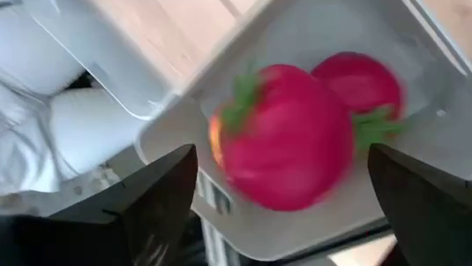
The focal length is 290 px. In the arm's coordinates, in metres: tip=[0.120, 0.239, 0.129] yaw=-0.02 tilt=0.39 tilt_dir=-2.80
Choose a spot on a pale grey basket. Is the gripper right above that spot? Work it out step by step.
Pale grey basket: at (465, 99)
Spot straight below the gripper: (327, 70)
Offset right in the picture ≈ 0.084 m
Offset up in the picture ≈ -0.008 m
Picture right, in the arm's axes = (cos(yaw), sin(yaw)) = (cos(-0.02), sin(-0.02)) = (1.000, -0.020)
Picture up, in the arm's axes = (-sin(yaw), cos(yaw)) = (0.020, 1.000)
Move = offset right × picture right + offset up × picture up = 0.084 × (1.000, -0.020) + (-0.008) × (0.020, 1.000) = (0.084, -0.010) m
New position = tip + move = (0.120, 0.239) + (0.084, -0.010) = (0.204, 0.229) m
Length of the move = √(0.084² + (-0.010)²) = 0.085 m
Lined up (within 0.02 m)? 0.085 ≥ 0.02, so no
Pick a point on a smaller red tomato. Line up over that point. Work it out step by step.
Smaller red tomato: at (358, 85)
Spot straight below the gripper: (327, 70)
Offset right in the picture ≈ 0.022 m
Offset up in the picture ≈ -0.006 m
Picture right, in the arm's axes = (cos(yaw), sin(yaw)) = (cos(-0.02), sin(-0.02)) = (1.000, -0.020)
Picture up, in the arm's axes = (-sin(yaw), cos(yaw)) = (0.020, 1.000)
Move = offset right × picture right + offset up × picture up = 0.022 × (1.000, -0.020) + (-0.006) × (0.020, 1.000) = (0.022, -0.006) m
New position = tip + move = (0.120, 0.239) + (0.022, -0.006) = (0.142, 0.233) m
Length of the move = √(0.022² + (-0.006)²) = 0.023 m
Lined up before moving (within 0.02 m)? 0.023 ≥ 0.02, so no
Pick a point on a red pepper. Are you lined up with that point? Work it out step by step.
Red pepper: at (279, 139)
Spot straight below the gripper: (327, 70)
Offset right in the picture ≈ -0.012 m
Offset up in the picture ≈ -0.016 m
Picture right, in the arm's axes = (cos(yaw), sin(yaw)) = (cos(-0.02), sin(-0.02)) = (1.000, -0.020)
Picture up, in the arm's axes = (-sin(yaw), cos(yaw)) = (0.020, 1.000)
Move = offset right × picture right + offset up × picture up = -0.012 × (1.000, -0.020) + (-0.016) × (0.020, 1.000) = (-0.012, -0.016) m
New position = tip + move = (0.120, 0.239) + (-0.012, -0.016) = (0.108, 0.223) m
Length of the move = √((-0.012)² + (-0.016)²) = 0.02000 m
Lined up (within 0.02 m)? 0.02000 ≥ 0.02, so no
